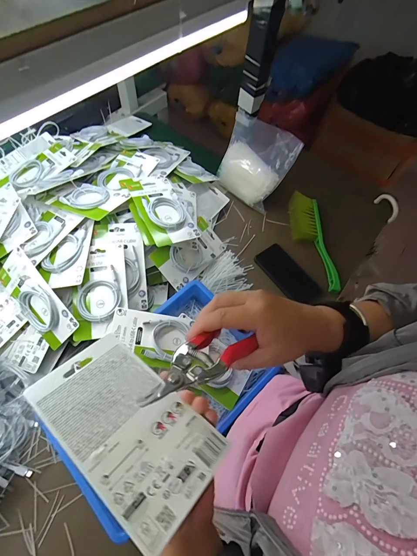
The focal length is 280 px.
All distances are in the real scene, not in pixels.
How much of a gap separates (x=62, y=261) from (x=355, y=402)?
0.526 metres

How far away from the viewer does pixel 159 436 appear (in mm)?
254

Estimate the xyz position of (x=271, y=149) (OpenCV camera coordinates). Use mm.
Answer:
(157, -319, 699)

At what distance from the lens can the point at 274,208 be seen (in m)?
0.891

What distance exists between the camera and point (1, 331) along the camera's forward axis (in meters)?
0.524

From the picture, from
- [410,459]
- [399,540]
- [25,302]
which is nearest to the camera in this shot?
[399,540]

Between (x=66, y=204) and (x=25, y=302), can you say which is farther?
(x=66, y=204)

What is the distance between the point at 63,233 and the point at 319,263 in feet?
1.909

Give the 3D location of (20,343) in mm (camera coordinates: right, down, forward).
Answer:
(-356, 125, 531)

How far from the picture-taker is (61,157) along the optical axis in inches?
26.16

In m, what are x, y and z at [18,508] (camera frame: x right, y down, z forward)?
(-0.304, 0.369, 0.448)

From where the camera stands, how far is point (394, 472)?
0.610ft

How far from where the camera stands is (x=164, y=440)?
0.825ft

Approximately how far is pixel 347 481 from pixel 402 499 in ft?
0.103

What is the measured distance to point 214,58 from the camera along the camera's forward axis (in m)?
1.773

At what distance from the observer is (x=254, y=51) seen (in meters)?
0.559

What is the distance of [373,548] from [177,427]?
0.160 metres

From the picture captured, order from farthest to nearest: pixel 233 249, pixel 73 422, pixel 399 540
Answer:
pixel 233 249, pixel 73 422, pixel 399 540

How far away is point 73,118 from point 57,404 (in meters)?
0.885

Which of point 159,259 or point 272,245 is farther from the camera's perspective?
point 272,245

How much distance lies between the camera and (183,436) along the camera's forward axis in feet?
0.840

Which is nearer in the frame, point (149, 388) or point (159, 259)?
point (149, 388)

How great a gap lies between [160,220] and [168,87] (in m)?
1.812
